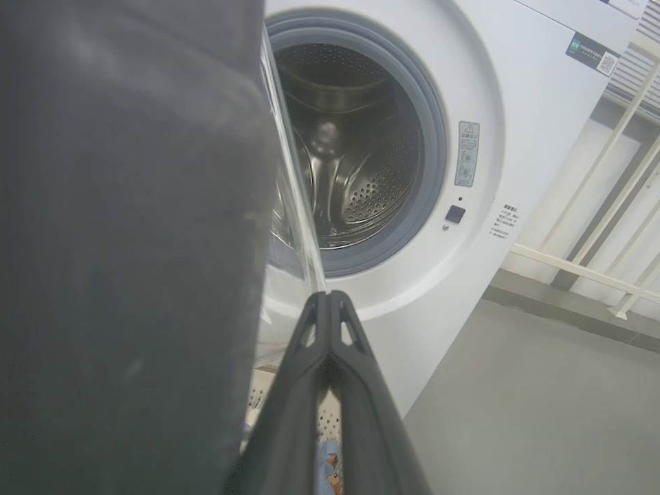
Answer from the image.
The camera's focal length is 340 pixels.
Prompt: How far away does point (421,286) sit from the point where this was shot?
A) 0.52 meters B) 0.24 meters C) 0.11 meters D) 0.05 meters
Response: A)

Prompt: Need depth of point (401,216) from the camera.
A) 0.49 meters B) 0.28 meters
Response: A)

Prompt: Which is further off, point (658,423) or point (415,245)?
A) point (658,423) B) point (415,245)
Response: A)

